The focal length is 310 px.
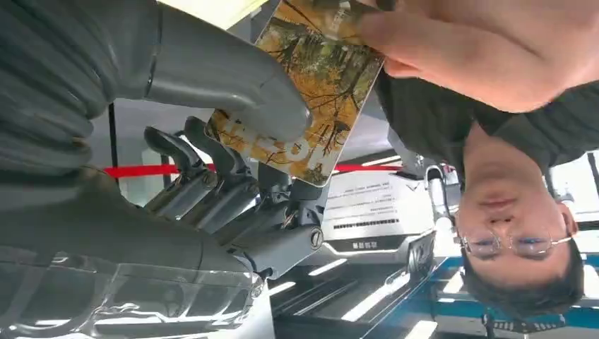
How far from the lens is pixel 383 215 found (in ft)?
19.292

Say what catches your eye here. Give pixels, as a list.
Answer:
- card (318, 92)
